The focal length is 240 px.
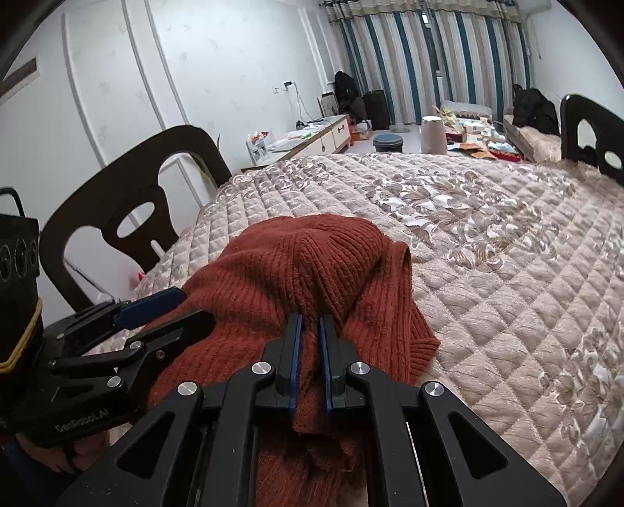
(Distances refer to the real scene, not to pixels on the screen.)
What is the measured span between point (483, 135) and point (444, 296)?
166.2 cm

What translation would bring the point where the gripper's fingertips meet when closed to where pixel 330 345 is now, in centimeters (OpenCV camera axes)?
(0.7, -0.3, -3.6)

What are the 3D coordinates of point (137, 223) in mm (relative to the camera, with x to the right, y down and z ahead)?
(-968, -214, 1081)

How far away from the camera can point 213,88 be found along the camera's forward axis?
1313mm

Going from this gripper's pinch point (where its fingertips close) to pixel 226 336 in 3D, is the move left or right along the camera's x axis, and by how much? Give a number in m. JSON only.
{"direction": "left", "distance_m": 0.046}

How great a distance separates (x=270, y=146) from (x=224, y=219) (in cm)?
160.8

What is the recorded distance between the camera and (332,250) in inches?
5.22

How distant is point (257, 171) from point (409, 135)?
3162 mm

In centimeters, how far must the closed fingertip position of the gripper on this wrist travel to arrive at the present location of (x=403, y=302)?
5.5

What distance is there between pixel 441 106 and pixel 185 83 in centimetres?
341.5

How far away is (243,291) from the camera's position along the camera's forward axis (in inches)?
5.15

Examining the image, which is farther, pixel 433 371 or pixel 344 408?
pixel 433 371

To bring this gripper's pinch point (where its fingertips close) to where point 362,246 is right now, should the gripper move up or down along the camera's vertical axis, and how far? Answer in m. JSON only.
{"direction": "up", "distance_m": 0.045}

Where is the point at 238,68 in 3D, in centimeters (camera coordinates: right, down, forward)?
(-59.9, -159.6, 144.1)

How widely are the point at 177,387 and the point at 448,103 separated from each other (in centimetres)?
406.3

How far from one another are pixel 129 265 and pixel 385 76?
4.080 meters

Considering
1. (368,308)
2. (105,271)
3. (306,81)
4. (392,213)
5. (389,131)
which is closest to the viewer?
(368,308)

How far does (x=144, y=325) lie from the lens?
0.139 metres

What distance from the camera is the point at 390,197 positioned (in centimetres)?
27.7

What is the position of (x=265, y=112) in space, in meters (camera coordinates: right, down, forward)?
(-0.408, -1.345, 1.845)

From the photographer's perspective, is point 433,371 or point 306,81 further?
point 306,81

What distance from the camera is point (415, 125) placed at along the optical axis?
10.266 ft

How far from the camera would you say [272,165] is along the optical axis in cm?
47.8

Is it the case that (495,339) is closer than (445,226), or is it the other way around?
(495,339)

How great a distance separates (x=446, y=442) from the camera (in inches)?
1.69

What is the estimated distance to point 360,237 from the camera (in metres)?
0.141

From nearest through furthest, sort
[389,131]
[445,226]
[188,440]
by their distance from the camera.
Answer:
1. [188,440]
2. [445,226]
3. [389,131]
